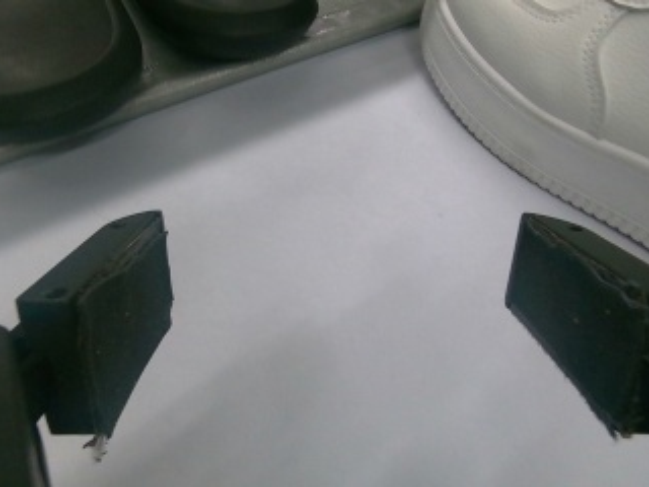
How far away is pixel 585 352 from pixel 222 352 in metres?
0.103

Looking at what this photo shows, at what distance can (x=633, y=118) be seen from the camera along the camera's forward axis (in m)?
0.162

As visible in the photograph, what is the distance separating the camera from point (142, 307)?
0.078 metres

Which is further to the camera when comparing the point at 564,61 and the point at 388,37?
the point at 388,37

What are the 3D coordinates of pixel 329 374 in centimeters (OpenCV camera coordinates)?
(0.2, 4.2, 14.2)

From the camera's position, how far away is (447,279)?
167 mm

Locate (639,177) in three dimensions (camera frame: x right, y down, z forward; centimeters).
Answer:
(11.8, -2.5, 16.7)

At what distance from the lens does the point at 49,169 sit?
17.7 centimetres

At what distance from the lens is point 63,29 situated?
0.583ft

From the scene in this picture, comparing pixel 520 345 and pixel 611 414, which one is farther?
pixel 520 345

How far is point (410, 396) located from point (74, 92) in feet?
0.520

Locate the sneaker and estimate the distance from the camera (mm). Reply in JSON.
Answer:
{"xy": [613, 92], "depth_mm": 164}

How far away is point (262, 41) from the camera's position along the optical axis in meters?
0.199

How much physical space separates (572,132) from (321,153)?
10.2cm

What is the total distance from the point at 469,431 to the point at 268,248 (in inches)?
3.61

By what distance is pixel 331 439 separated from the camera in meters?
0.131

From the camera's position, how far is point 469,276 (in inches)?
6.64

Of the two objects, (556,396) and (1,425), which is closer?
(1,425)
